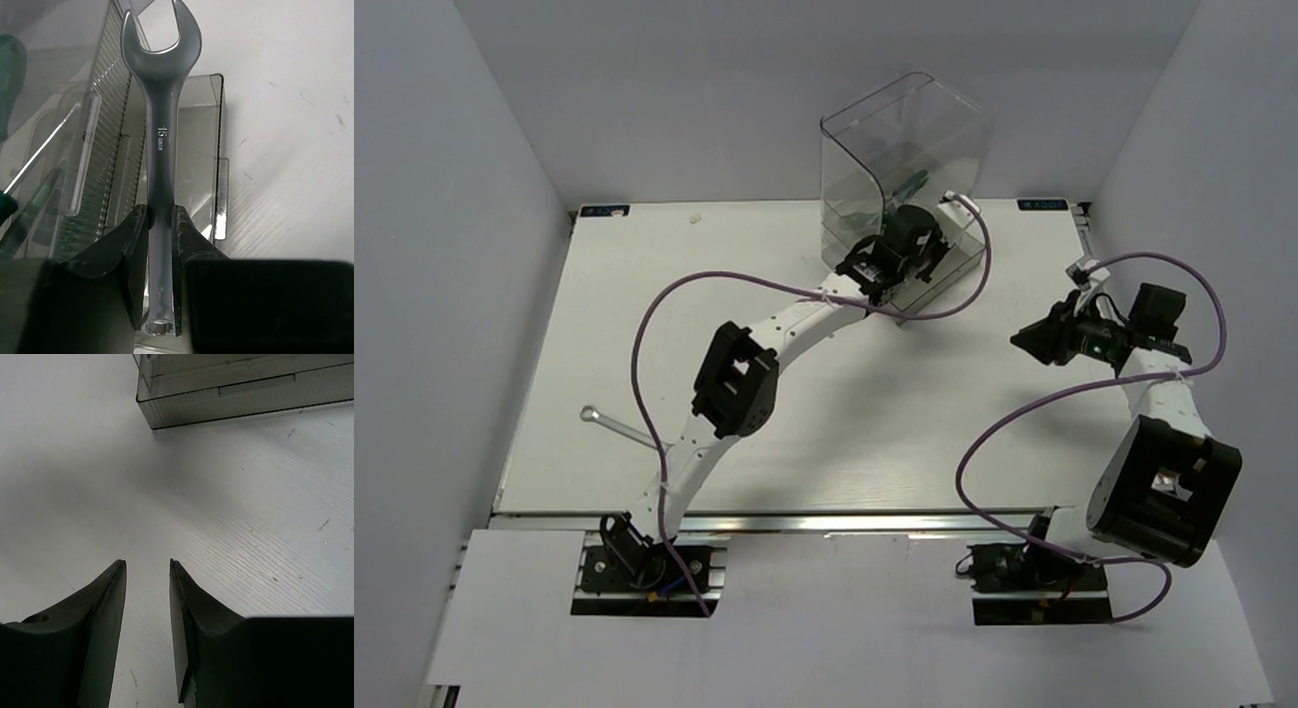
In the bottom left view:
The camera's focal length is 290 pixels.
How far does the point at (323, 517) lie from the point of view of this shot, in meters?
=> 0.278 meters
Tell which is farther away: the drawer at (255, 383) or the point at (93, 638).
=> the drawer at (255, 383)
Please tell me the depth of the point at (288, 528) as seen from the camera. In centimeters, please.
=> 28.2 centimeters
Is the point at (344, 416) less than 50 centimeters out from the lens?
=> yes
